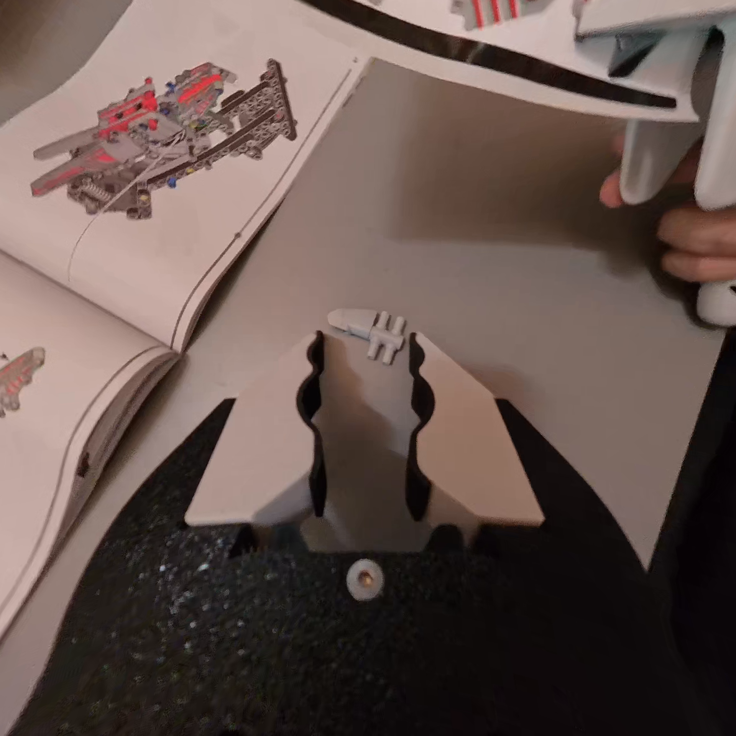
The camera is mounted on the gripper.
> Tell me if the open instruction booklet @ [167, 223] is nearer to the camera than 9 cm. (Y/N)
N
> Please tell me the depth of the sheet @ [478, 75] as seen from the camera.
7.8 cm
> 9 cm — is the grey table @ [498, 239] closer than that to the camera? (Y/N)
N
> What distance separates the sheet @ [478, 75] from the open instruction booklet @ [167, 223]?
14.4 cm
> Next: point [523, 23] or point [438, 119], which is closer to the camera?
point [523, 23]
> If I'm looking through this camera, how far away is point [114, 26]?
16.7 cm
